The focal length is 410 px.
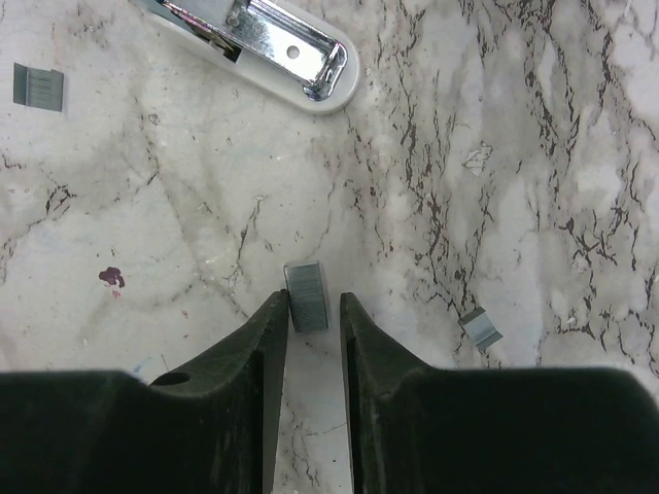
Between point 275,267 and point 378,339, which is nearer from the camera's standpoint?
point 378,339

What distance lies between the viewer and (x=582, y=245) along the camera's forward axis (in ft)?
0.492

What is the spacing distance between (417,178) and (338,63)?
0.048 metres

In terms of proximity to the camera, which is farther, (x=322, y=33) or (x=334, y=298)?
(x=334, y=298)

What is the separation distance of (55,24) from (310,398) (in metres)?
0.163

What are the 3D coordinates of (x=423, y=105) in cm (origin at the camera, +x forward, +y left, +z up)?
(14.1, -3.2, 5.1)

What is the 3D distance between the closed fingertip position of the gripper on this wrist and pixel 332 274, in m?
0.012

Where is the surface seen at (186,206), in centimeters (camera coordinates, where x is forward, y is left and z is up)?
(14.7, 5.3, 1.6)

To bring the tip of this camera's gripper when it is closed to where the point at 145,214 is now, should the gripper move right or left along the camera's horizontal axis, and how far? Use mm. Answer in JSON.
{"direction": "left", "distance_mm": 63}

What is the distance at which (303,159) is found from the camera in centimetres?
14.4

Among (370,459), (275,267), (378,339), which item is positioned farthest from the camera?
(275,267)

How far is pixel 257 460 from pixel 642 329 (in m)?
0.154

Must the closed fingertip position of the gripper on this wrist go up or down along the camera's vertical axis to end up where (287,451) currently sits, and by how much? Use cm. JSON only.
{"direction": "down", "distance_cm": 6.2}

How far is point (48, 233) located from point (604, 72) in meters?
0.208

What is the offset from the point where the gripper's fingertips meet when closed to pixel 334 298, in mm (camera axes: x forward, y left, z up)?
(4, -6, 1)

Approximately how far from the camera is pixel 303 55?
12.8 centimetres

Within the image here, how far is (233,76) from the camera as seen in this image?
0.139m

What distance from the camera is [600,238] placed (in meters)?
0.150

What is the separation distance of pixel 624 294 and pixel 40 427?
18.2 centimetres

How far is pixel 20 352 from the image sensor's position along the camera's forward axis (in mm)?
157

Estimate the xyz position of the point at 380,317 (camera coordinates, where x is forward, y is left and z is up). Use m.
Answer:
(0.155, -0.018, -0.026)

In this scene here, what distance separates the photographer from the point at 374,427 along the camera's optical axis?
51mm

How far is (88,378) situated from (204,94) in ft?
0.414

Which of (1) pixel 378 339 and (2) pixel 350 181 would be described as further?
(2) pixel 350 181

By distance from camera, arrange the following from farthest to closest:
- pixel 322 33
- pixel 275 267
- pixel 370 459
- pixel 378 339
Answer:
pixel 275 267 → pixel 322 33 → pixel 378 339 → pixel 370 459

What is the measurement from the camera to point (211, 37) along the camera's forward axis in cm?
12.1

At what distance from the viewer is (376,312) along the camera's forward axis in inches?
6.08
